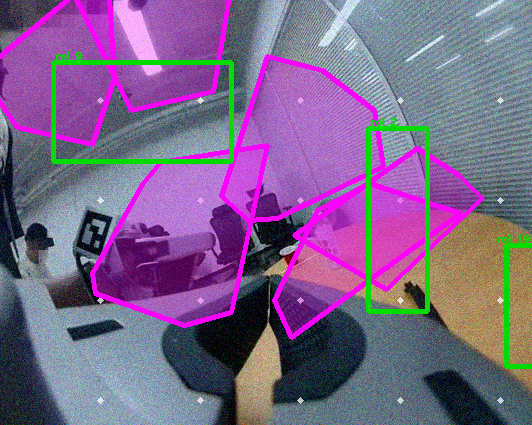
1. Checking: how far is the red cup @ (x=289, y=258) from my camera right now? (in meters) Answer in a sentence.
The camera sees the red cup @ (x=289, y=258) at a depth of 0.73 m.
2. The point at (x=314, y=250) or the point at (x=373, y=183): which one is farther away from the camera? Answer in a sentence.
Between the point at (x=314, y=250) and the point at (x=373, y=183), the more distant from the lens is the point at (x=373, y=183).
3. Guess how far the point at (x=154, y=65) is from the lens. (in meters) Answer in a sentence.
The camera is separated from the point at (x=154, y=65) by 1.22 m.
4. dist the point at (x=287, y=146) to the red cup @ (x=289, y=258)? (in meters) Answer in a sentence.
The real-world distance between the point at (x=287, y=146) and the red cup @ (x=289, y=258) is approximately 1.56 m.
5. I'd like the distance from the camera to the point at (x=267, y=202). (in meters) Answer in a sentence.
Relative to the camera, the point at (x=267, y=202) sits at a depth of 2.72 m.
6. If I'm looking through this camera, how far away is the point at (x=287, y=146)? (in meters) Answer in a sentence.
The distance from the camera to the point at (x=287, y=146) comes out to 1.91 m.
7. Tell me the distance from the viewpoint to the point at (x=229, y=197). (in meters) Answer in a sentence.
In this image, the depth of the point at (x=229, y=197) is roughly 2.83 m.
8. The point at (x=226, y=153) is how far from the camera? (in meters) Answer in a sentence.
The camera is separated from the point at (x=226, y=153) by 2.77 m.
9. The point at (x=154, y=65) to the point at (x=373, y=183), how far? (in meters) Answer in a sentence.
The vector from the point at (x=154, y=65) to the point at (x=373, y=183) has a length of 2.44 m.
